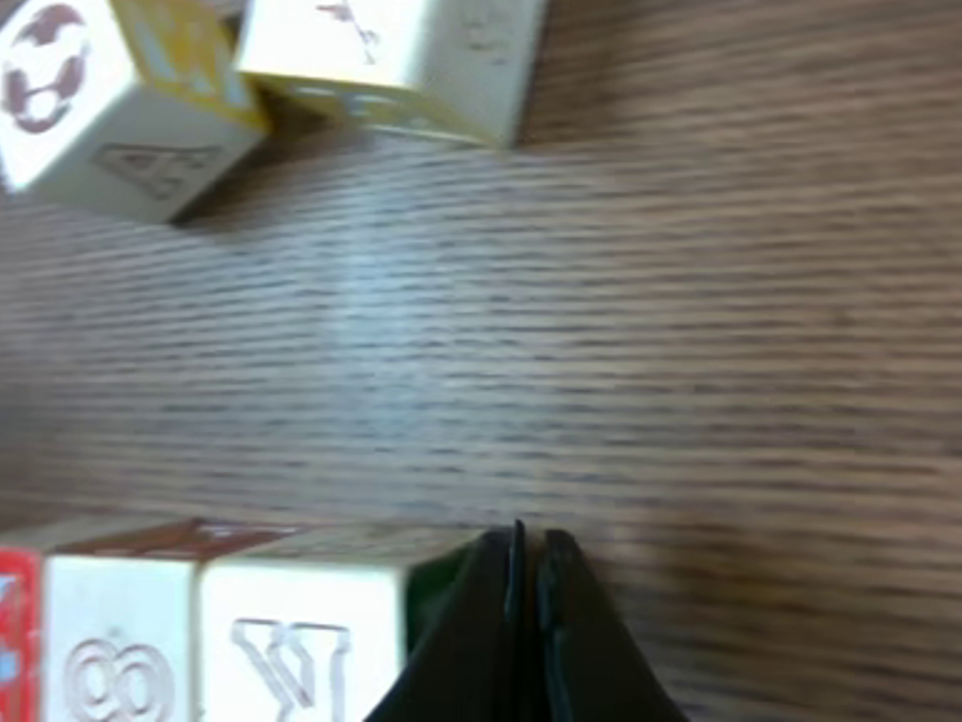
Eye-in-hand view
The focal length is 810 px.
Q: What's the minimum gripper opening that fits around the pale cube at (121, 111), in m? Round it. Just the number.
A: 0.04
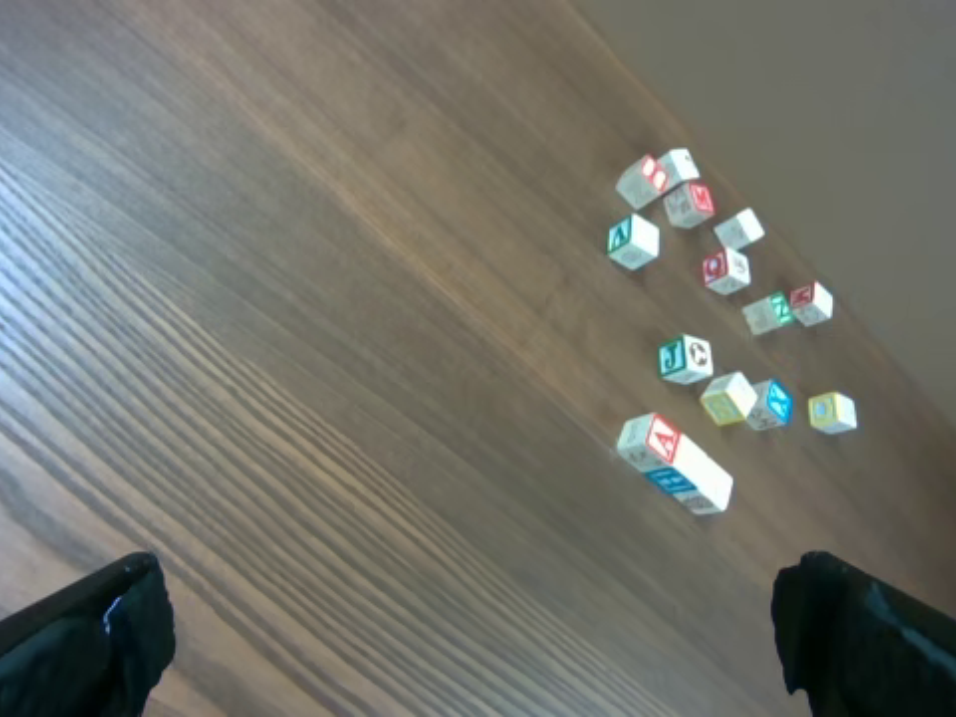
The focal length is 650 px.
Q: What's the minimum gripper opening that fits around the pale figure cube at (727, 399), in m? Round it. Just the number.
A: 0.04
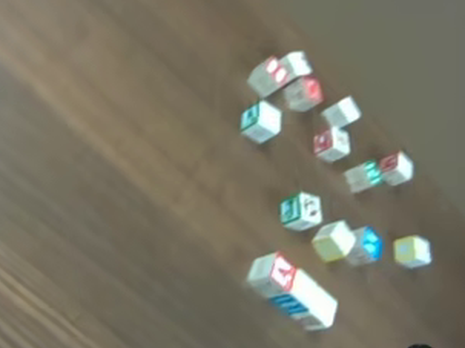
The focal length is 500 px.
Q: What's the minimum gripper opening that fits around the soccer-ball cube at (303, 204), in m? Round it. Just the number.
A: 0.04
